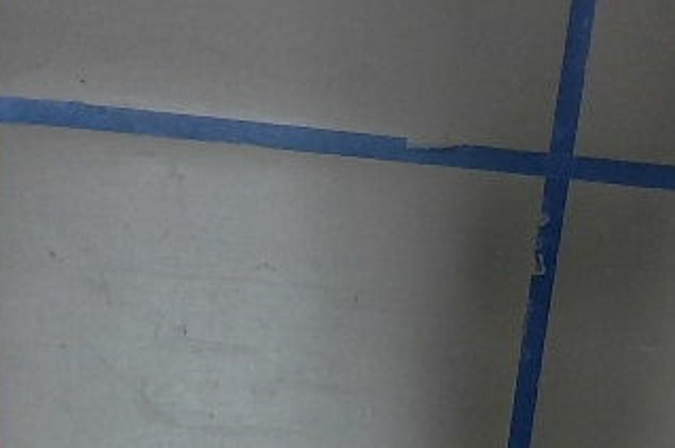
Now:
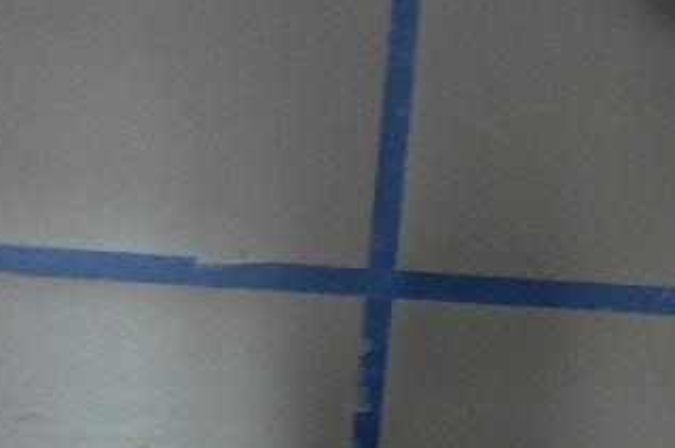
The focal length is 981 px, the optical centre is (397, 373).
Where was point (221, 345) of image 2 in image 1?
[425, 214]
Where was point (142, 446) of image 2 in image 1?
[355, 296]
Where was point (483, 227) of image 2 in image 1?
[649, 121]
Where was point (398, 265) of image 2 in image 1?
[576, 151]
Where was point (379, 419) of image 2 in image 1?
[552, 282]
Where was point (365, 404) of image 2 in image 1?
[541, 268]
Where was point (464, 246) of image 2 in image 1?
[632, 136]
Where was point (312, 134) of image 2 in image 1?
[512, 37]
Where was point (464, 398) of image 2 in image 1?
[623, 267]
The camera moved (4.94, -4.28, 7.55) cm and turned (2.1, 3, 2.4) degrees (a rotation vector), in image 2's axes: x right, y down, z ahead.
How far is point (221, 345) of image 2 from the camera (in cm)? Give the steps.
In image 1: (425, 214)
Lens distortion: small
Without the rotation = (425, 214) rotated by (-2.1, -3, -2.4) degrees = (368, 251)
Parallax in x = 368 - 221 = 147 px
Pixels from centre = 368 - 397 = -29 px
Depth = (focal length * move right - pixels from centre * move ahead) / parallax = (981 * 4.94 - (-29) * 7.55) / 147 = (4846.14 - (-218.95)) / 147 = 5065.09 / 147 = 34.5 cm
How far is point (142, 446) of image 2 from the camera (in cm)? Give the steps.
In image 1: (355, 296)
Lens distortion: small
Without the rotation = (355, 296) rotated by (-2.1, -3, -2.4) degrees = (301, 335)
Parallax in x = 301 - 142 = 159 px
Pixels from centre = 301 - 397 = -96 px
Depth = (focal length * move right - pixels from centre * move ahead) / parallax = (981 * 4.94 - (-96) * 7.55) / 159 = (4846.14 - (-724.8)) / 159 = 5570.94 / 159 = 35.0 cm
